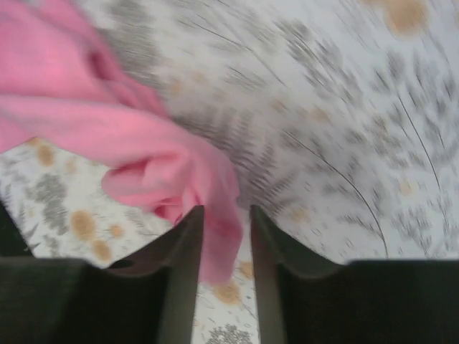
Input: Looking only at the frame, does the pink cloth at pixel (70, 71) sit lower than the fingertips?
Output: No.
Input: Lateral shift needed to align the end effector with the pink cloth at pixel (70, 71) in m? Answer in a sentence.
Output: The TCP must translate sideways to align with the pink cloth, by 0.167 m to the left.
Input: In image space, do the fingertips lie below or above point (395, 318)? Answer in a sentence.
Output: The fingertips appear above point (395, 318) in the image.
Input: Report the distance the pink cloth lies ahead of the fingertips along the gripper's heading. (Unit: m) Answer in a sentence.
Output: For the fingertips to be even with the pink cloth, the arm must advance 0.190 m.
